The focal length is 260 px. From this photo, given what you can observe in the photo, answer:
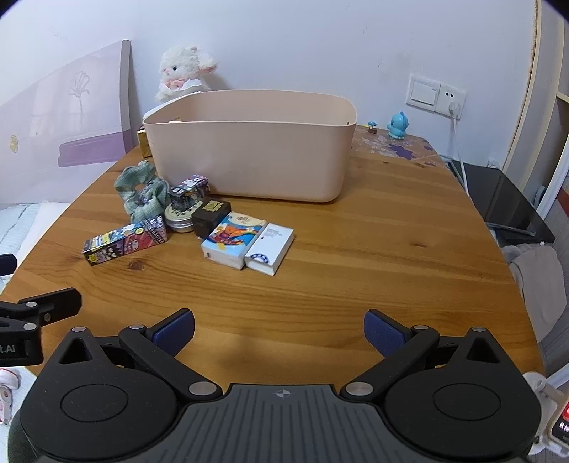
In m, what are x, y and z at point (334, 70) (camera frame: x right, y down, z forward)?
(0.128, -0.464, 0.566)

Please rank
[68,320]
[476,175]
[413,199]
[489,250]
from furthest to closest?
[476,175]
[413,199]
[489,250]
[68,320]

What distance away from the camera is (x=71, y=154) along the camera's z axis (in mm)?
676

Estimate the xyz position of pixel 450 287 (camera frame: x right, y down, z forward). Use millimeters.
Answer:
(195, 44, 268)

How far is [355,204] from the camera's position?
37.5 cm

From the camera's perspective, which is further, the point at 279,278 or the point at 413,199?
the point at 413,199

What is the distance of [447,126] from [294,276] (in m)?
0.687

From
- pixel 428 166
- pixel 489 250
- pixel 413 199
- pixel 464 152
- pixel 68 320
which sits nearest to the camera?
pixel 68 320

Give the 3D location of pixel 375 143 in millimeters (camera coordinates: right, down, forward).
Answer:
(211, -249, 562)

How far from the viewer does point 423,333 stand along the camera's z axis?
8.4 cm

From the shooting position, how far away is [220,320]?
236 millimetres

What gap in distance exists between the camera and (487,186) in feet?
1.806

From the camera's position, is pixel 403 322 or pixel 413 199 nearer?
pixel 403 322

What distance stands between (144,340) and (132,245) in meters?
0.257

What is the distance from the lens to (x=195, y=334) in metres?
0.223

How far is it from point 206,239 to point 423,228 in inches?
11.54

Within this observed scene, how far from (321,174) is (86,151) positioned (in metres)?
0.834

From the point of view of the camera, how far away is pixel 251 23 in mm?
491

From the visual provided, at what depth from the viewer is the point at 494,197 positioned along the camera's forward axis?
0.515 metres

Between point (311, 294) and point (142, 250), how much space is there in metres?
0.211

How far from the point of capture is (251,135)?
290mm

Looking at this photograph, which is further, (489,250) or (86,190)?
(86,190)

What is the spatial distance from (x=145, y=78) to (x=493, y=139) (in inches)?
43.10
